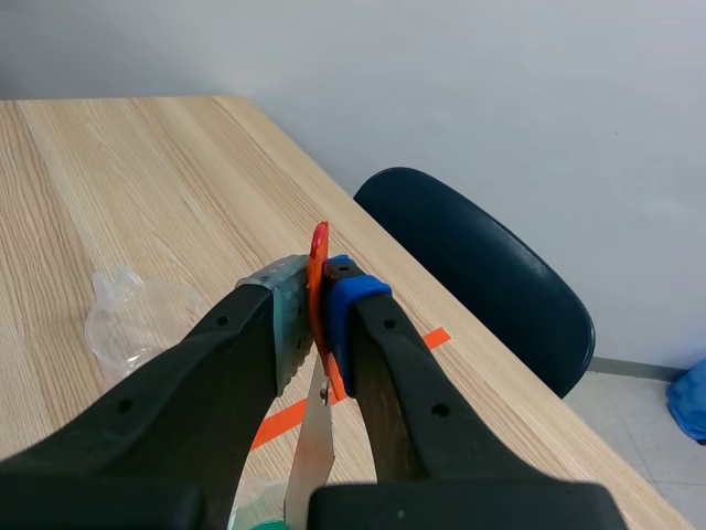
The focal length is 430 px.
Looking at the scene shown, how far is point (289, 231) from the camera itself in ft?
2.05

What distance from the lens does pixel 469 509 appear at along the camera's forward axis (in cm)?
4.2

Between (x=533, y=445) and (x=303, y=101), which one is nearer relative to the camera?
(x=533, y=445)

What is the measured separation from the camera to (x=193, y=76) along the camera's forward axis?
2.822 ft

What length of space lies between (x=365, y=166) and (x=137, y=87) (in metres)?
0.50

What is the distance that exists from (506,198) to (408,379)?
1.10m

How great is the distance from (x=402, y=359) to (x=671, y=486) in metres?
1.78

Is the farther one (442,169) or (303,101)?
(442,169)

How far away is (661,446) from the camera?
58.23 inches

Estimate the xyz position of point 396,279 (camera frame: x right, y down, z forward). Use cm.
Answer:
(5.1, 2.5, 61.1)

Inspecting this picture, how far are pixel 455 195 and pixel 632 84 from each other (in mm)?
561

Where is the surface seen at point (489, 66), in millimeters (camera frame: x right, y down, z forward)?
(263, -398, 874)

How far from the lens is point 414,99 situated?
3.002ft

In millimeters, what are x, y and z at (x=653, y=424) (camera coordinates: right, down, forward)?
(1059, 586, 1539)

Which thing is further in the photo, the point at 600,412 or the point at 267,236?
the point at 600,412

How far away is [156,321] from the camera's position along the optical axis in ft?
1.33

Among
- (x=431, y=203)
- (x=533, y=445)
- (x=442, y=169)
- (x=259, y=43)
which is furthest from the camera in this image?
(x=442, y=169)

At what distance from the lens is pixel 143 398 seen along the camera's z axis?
6.4 centimetres

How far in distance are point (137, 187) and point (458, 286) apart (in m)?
0.48

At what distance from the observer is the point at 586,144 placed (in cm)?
100.2

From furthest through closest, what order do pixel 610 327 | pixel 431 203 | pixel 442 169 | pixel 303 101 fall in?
pixel 610 327 → pixel 442 169 → pixel 303 101 → pixel 431 203

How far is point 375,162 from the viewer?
1.01 meters

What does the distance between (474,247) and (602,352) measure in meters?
1.22
